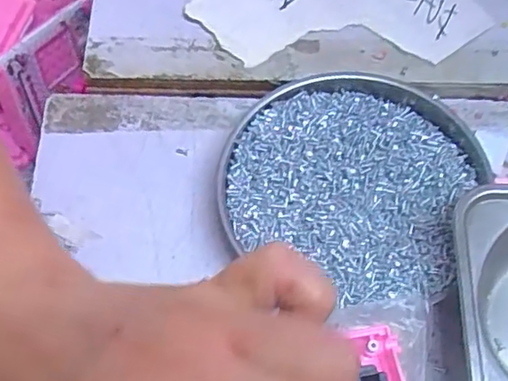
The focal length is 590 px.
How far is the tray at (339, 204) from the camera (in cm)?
30.1
